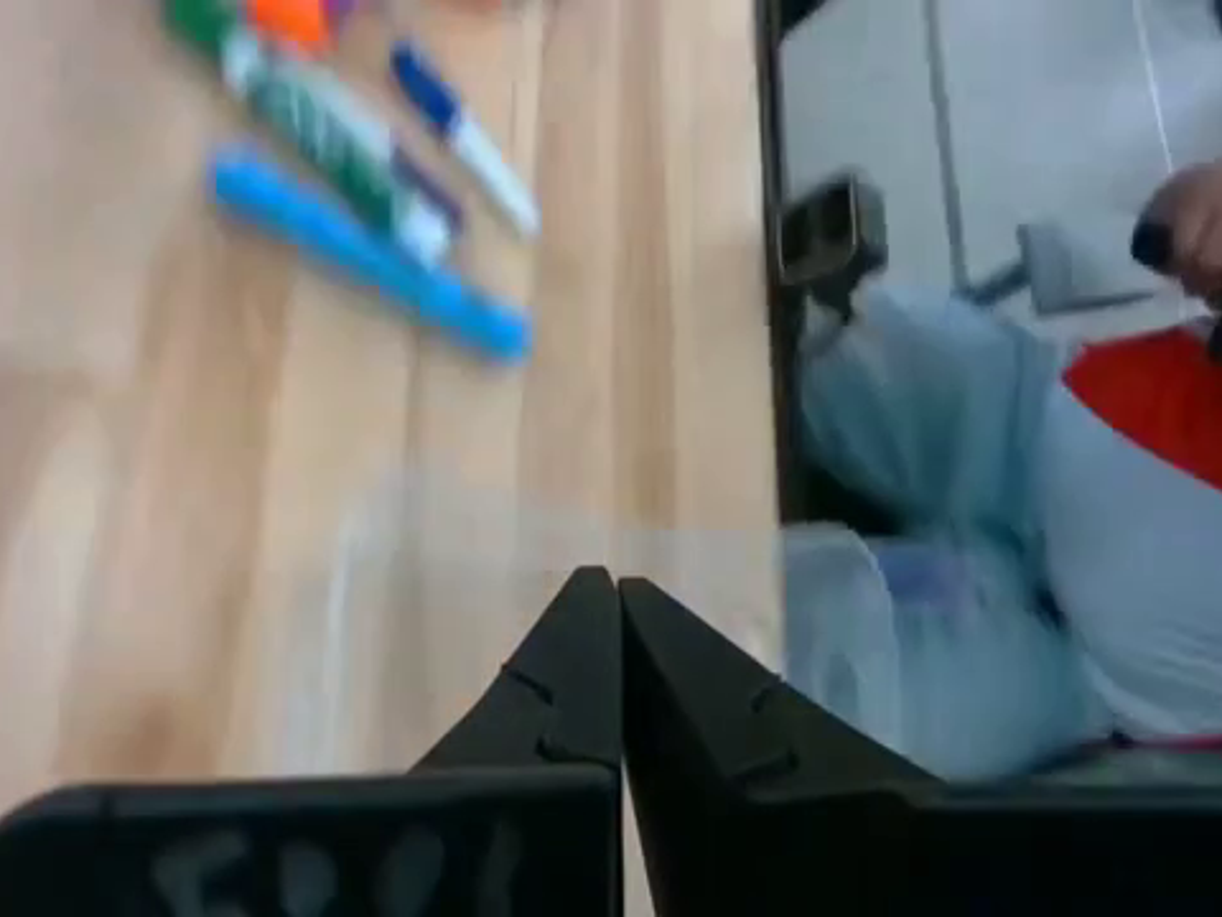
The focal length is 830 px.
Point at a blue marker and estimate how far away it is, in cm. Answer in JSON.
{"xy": [263, 194], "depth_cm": 26.1}
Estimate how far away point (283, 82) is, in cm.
27.4
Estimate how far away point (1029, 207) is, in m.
2.57
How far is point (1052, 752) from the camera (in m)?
0.72
